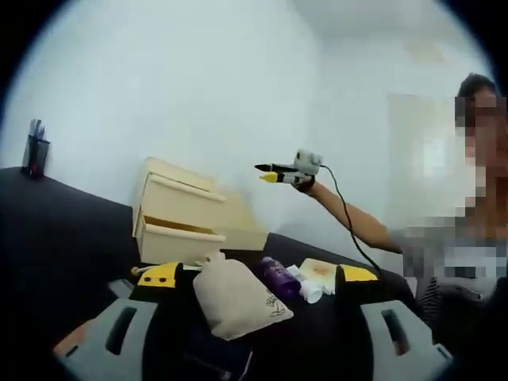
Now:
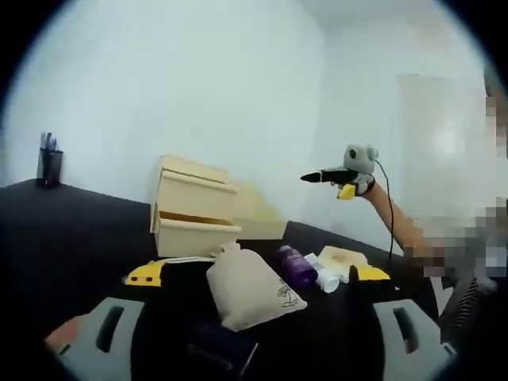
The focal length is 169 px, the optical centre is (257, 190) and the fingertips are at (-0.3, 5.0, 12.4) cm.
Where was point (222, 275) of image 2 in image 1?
[210, 284]
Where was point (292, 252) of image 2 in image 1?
[274, 264]
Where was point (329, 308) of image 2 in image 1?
[314, 317]
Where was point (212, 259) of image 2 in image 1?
[198, 268]
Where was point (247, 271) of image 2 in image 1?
[236, 280]
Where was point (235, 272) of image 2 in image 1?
[224, 281]
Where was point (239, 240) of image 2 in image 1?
[222, 249]
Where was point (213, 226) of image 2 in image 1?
[198, 234]
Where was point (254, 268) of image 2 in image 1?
[243, 277]
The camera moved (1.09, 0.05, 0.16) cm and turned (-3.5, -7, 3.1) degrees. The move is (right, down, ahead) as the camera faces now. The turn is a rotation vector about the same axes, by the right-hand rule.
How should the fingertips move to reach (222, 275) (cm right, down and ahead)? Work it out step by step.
In image 1: (210, 284)
Lens distortion: too large to triangulate
Estimated depth ≈ 14.2 cm
Right of the camera ≈ -3.3 cm
Down from the camera ≈ 8.0 cm
From the fingertips = (right, down, depth) - fingertips = (-3.3, 8.0, 14.2) - (-0.3, 5.0, 12.4) = (-3.0, 3.0, 1.8) cm
Between the fingers? no
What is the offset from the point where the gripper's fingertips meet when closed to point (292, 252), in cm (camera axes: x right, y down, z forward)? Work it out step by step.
In image 1: (274, 264)
Lens distortion: small
With the camera's turn undone = (274, 264) rotated by (3.5, 7, -3.1) degrees = (298, 252)
Shift in x = 298 - 292 = 6 px, too small to triangulate
Estimated depth ≈ 27.9 cm
Right of the camera ≈ 6.2 cm
Down from the camera ≈ 10.9 cm
From the fingertips = (right, down, depth) - fingertips = (6.2, 10.9, 27.9) - (-0.3, 5.0, 12.4) = (6.5, 5.9, 15.5) cm
Between the fingers? no
